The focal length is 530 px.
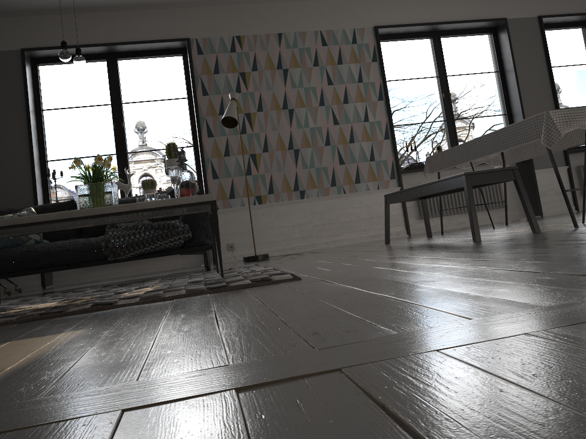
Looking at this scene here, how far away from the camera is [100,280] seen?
583 centimetres

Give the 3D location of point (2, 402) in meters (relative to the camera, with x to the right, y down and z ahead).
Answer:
(-0.48, 0.30, 0.91)

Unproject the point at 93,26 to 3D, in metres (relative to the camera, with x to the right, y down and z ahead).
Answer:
(-2.26, -2.19, 5.87)

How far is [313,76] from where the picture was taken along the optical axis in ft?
20.7

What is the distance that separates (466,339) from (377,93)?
585 centimetres

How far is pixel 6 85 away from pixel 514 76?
6.09m

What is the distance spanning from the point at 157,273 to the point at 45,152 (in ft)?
6.23

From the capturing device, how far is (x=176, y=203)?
9.99ft

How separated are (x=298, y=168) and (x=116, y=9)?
108 inches

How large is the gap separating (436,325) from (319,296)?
28.8 inches

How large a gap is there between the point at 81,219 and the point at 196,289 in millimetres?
945

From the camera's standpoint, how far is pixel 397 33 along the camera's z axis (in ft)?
22.0

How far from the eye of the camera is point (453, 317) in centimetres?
109

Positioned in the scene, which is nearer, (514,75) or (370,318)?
(370,318)

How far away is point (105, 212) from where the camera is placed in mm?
2974

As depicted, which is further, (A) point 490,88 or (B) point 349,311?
(A) point 490,88

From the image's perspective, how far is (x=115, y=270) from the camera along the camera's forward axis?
19.8 feet

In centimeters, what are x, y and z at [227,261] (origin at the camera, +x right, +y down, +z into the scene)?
(-73, 47, 598)

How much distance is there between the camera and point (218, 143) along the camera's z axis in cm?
605

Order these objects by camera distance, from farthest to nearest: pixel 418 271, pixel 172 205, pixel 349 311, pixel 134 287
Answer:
pixel 134 287 > pixel 172 205 > pixel 418 271 > pixel 349 311

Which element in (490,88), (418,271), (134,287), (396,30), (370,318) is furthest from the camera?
(490,88)

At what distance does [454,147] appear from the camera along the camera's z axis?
184 inches

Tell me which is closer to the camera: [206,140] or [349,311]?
[349,311]
